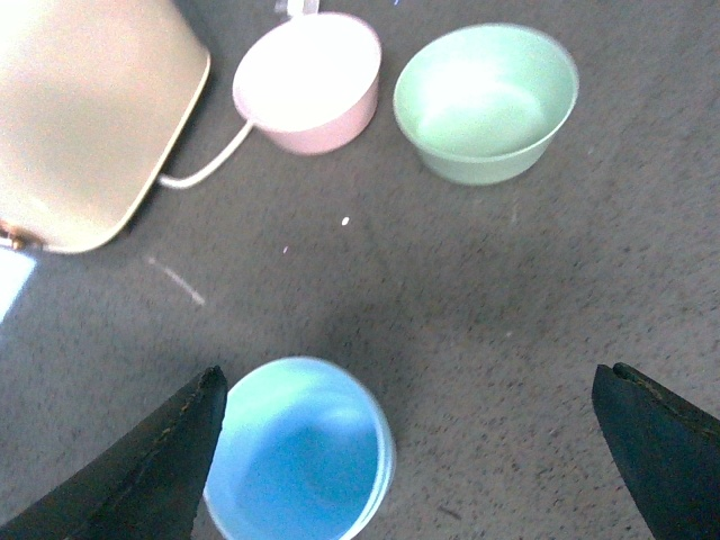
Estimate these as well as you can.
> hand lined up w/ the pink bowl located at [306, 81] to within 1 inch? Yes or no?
No
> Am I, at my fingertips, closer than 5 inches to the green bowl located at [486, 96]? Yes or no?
No
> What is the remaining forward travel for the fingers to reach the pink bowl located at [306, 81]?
Roughly 13.6 inches
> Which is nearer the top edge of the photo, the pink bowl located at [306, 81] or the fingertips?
The pink bowl located at [306, 81]
